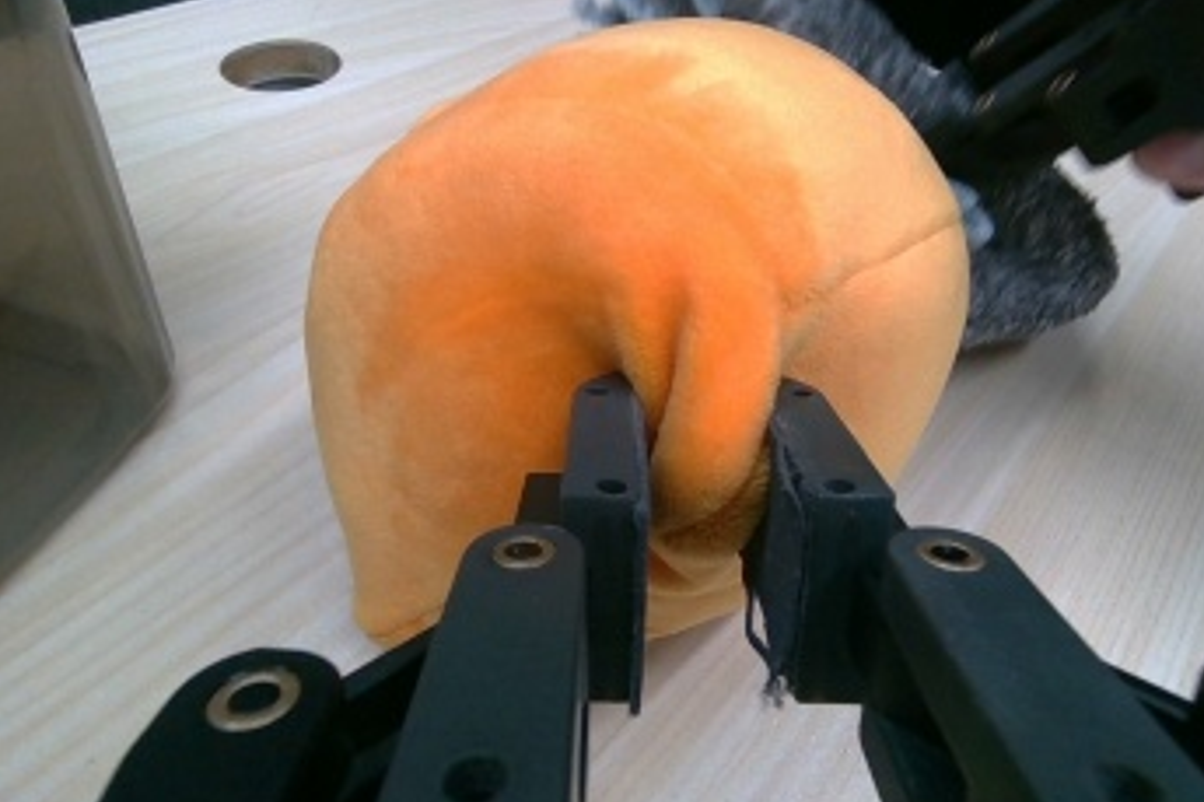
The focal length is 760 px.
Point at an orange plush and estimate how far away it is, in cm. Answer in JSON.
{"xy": [666, 215], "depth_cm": 9.2}
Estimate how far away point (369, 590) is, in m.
0.156
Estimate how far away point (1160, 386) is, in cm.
24.6
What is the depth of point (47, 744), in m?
0.144
